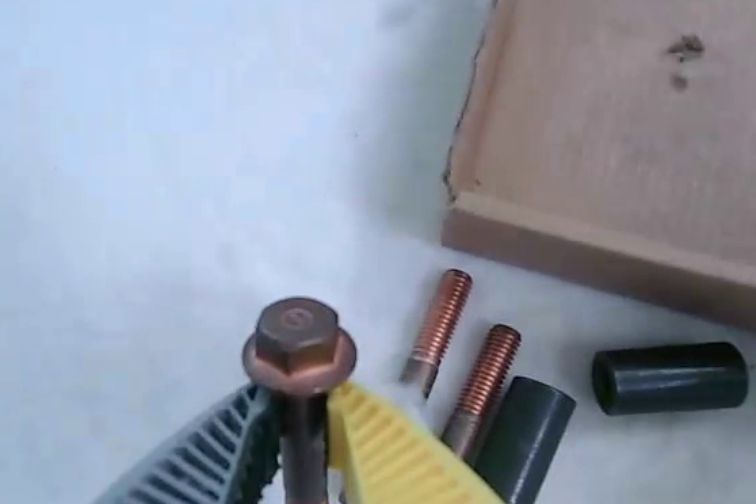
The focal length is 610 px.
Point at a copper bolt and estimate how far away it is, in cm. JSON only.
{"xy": [453, 287], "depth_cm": 17.9}
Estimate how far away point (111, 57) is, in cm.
21.2
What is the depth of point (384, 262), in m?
0.19
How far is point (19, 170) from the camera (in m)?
0.21
